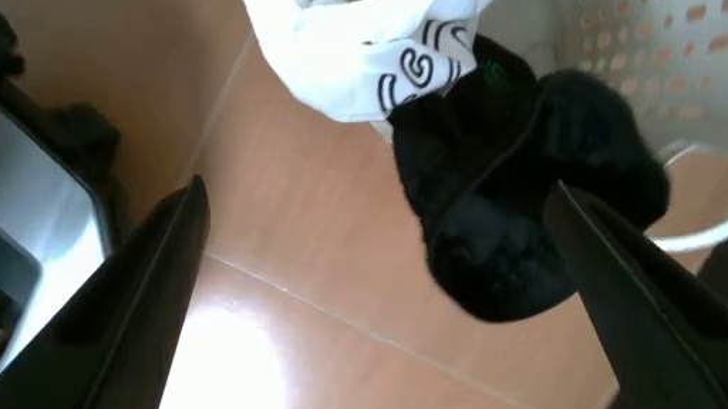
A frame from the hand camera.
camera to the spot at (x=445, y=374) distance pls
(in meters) 0.784 m.
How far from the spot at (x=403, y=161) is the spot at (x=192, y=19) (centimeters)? 46.6 cm.
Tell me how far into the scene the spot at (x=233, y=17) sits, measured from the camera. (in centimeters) 67.5 cm.
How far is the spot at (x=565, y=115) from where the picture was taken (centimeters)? 38.8 cm.
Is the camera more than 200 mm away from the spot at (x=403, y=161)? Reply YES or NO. YES.
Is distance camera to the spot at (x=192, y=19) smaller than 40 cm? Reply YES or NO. NO.
